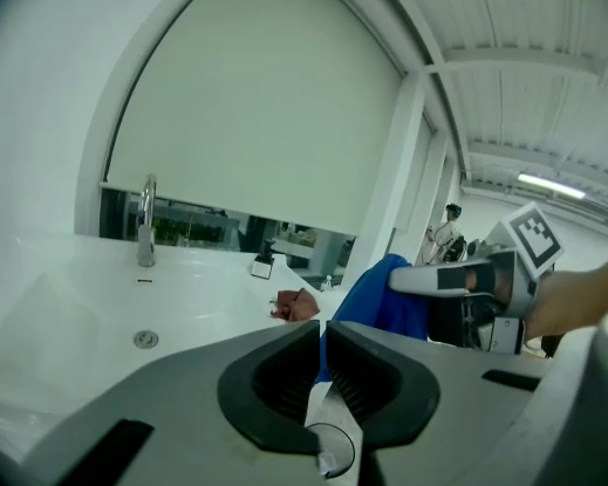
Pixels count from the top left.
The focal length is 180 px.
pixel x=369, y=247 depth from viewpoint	119.4 centimetres
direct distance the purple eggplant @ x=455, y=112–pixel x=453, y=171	purple eggplant not found
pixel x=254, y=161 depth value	71.1 centimetres
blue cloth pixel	x=382, y=296
